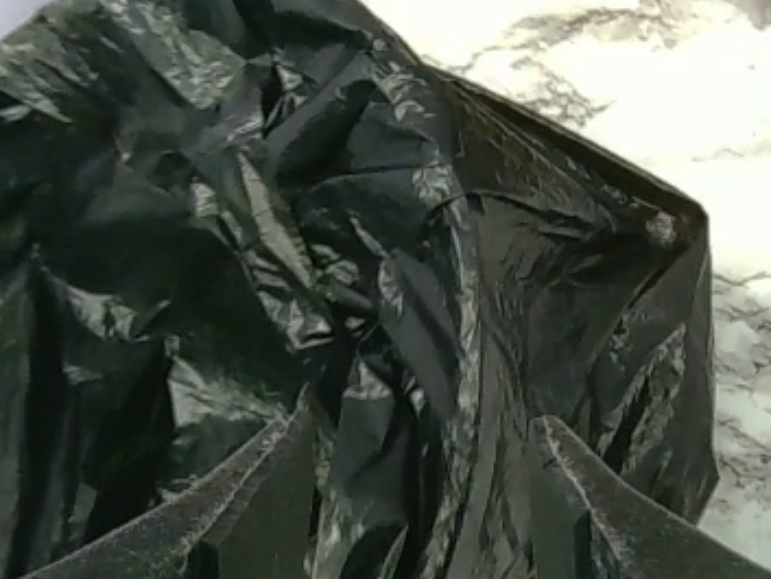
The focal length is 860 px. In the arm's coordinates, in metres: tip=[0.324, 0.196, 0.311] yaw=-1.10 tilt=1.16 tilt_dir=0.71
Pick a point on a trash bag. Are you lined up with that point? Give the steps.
Trash bag: at (352, 237)
Spot straight below the gripper: (478, 442)
Gap right in the picture ≈ -0.039 m
Gap up in the picture ≈ 0.053 m
Picture right, in the arm's axes = (cos(yaw), sin(yaw)) = (cos(-1.10), sin(-1.10)) = (0.454, -0.891)
Picture up, in the arm's axes = (-sin(yaw), cos(yaw)) = (0.891, 0.454)
Move = gap right × picture right + gap up × picture up = -0.039 × (0.454, -0.891) + 0.053 × (0.891, 0.454) = (0.030, 0.059) m
Target = tip + move = (0.324, 0.196) + (0.030, 0.059) = (0.354, 0.255) m
Length of the move = √(0.030² + 0.059²) = 0.066 m
Lined up (within 0.02 m)? 0.066 ≥ 0.02, so no
